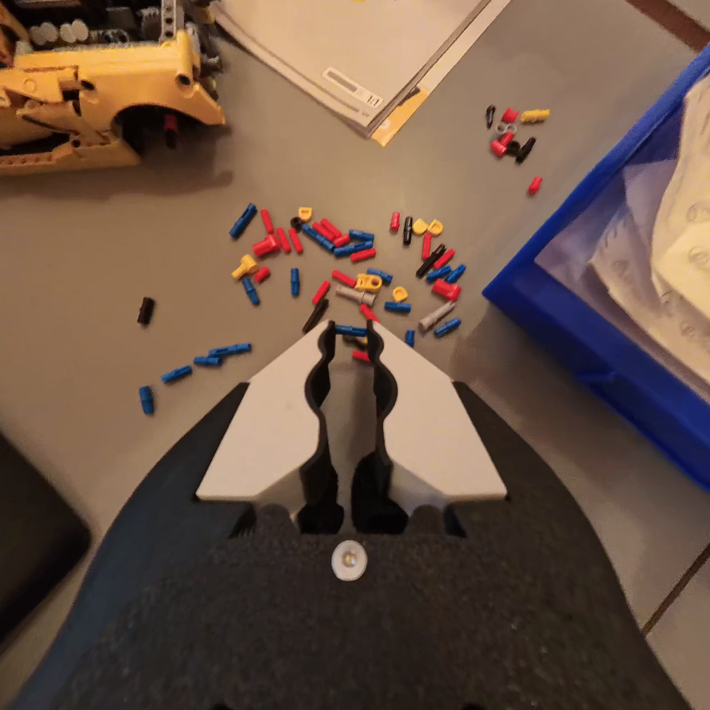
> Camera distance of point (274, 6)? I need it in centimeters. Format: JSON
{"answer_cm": 20.4}
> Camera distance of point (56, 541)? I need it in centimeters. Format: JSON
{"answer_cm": 15.1}
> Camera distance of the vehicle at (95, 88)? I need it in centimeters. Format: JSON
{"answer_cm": 15.0}
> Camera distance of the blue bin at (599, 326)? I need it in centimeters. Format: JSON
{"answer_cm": 12.6}
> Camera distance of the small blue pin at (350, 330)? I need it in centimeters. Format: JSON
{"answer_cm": 16.7}
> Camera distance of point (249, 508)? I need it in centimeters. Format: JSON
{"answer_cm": 6.2}
